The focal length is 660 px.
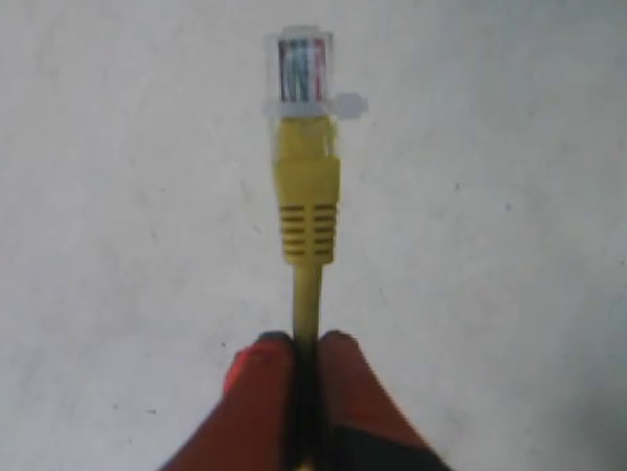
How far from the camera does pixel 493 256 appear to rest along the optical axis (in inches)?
9.05

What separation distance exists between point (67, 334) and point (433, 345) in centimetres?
13.6

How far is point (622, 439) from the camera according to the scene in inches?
9.08

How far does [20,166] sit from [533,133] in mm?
186

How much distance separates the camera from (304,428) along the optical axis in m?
0.112

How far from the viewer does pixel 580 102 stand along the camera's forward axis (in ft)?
0.729

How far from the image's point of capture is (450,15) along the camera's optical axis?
0.736ft

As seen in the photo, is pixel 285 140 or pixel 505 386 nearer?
pixel 285 140

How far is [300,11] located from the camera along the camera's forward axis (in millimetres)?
230

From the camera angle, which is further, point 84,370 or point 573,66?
point 84,370

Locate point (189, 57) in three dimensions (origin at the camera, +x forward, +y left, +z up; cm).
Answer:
(23.6, 4.5, 6.4)

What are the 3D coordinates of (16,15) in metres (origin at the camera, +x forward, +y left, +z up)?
(0.242, 0.110, 0.082)

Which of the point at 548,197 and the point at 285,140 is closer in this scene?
the point at 285,140

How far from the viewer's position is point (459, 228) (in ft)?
0.756

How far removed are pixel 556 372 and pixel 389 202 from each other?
0.264 ft

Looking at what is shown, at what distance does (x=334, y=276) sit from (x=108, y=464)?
0.112m

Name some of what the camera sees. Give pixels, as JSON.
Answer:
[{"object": "clear plug", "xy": [299, 70]}]

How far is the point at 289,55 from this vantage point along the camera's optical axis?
104 mm
